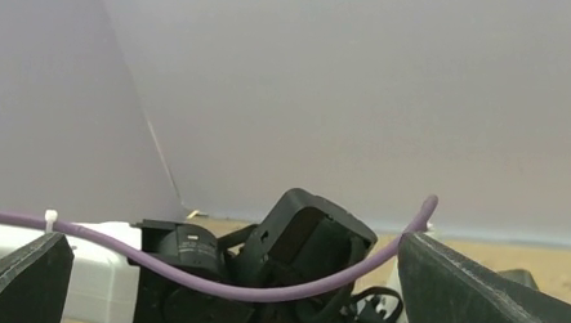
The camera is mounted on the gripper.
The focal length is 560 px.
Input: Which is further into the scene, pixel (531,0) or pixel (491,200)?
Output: Farther: pixel (491,200)
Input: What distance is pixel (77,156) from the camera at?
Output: About 95.6cm from the camera.
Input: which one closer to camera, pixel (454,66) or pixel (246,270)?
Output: I'd say pixel (246,270).
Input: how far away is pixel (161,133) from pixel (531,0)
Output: Approximately 68.7cm.
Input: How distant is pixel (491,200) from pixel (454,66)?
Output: Just about 19.2cm.
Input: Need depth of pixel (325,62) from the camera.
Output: Approximately 81.1cm.
